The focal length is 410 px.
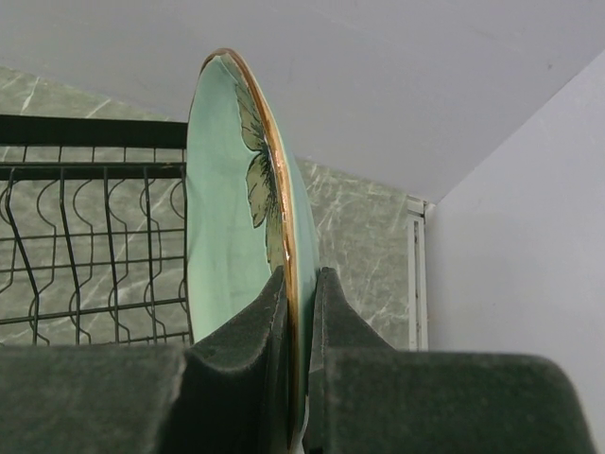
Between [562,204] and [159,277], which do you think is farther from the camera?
[159,277]

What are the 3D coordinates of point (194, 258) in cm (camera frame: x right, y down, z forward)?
(-6.6, 1.9, 25.6)

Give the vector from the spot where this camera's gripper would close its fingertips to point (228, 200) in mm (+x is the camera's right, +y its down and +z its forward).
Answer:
(-41, -32, 71)

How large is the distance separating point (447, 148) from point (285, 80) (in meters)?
0.249

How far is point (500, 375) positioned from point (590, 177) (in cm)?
47.0

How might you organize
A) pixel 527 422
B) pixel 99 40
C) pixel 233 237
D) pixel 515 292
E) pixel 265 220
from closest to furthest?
pixel 527 422
pixel 265 220
pixel 233 237
pixel 515 292
pixel 99 40

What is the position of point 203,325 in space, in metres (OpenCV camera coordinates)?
(-0.059, 0.059, 0.249)

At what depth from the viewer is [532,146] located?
497mm

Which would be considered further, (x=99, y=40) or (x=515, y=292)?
(x=99, y=40)

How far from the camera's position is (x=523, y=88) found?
0.482m

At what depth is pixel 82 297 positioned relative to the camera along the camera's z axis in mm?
457

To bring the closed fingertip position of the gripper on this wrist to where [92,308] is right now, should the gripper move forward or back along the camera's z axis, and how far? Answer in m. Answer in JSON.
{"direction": "forward", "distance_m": 0.270}

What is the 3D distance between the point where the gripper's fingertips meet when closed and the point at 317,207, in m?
0.464

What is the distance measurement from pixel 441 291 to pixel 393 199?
166mm

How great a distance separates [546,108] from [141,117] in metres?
0.541

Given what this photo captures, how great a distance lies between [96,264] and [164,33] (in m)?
0.282

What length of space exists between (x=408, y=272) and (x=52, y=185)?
48.6 cm

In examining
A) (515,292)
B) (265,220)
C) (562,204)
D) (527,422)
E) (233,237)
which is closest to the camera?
(527,422)

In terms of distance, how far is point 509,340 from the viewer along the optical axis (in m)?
0.457

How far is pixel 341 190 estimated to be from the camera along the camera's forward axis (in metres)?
0.641

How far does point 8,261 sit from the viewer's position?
45.3 centimetres

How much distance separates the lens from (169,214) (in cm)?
52.9

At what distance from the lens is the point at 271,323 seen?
92 mm

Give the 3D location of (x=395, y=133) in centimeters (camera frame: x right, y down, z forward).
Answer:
(13.3, -13.2, 57.7)

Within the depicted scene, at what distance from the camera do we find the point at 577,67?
0.446 meters

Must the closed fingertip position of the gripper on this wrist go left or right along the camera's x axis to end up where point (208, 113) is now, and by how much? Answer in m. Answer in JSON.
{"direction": "left", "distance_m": 0.050}

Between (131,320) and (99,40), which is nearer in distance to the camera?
(131,320)
